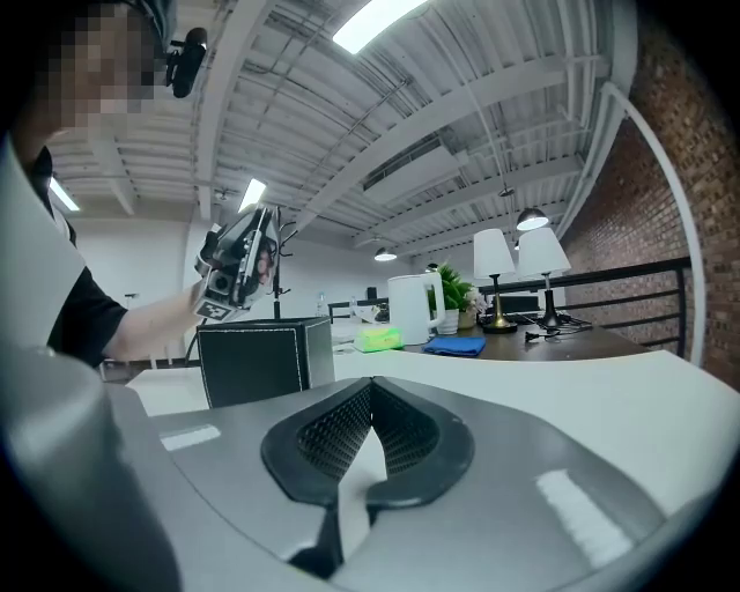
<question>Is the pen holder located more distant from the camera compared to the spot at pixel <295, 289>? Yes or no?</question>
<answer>no</answer>
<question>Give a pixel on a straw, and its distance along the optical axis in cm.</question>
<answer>straw not visible</answer>
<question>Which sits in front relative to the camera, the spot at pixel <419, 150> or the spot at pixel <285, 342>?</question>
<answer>the spot at pixel <285, 342></answer>
